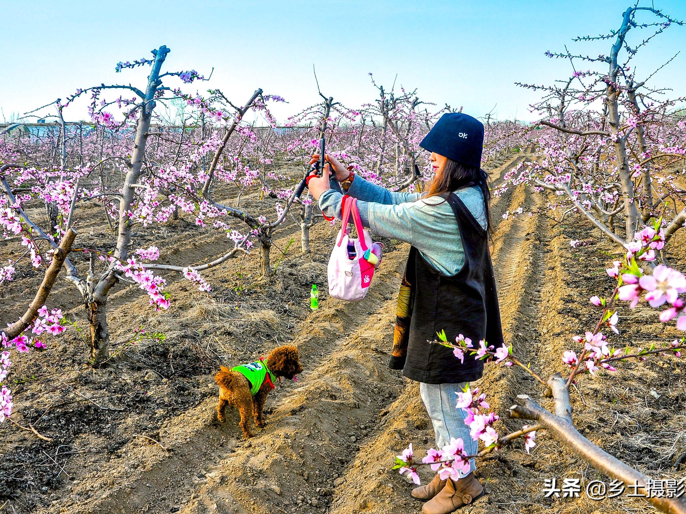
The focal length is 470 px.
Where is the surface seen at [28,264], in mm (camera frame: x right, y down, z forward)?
(-4996, 127, 7315)

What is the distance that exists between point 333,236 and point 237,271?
295cm

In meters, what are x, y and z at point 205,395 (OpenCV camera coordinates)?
(-1.20, 1.20, 4.04)

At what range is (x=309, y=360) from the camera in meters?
4.83

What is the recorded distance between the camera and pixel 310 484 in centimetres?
311

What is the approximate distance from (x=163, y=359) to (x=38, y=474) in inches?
65.0

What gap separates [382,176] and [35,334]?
1058 centimetres

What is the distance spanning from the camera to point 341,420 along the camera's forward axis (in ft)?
12.6

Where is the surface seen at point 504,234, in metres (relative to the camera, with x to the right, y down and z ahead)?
(3.53, -0.50, 10.28)

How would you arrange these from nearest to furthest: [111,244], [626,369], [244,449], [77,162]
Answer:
[244,449] < [626,369] < [111,244] < [77,162]

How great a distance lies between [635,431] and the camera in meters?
3.47

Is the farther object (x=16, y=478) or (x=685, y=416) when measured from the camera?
(x=685, y=416)

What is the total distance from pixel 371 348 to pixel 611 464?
364cm

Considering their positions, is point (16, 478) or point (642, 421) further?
point (642, 421)

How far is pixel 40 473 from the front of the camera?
9.59 feet

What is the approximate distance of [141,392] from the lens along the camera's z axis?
156 inches

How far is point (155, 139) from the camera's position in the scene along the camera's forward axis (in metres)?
18.8

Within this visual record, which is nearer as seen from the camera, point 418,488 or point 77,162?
point 418,488

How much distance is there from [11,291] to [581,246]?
9.66 m

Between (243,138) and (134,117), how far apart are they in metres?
5.85

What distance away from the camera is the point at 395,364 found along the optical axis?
9.05 feet

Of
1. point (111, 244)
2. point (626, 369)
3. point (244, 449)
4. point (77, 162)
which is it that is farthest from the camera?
point (77, 162)

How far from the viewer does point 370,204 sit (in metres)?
2.38
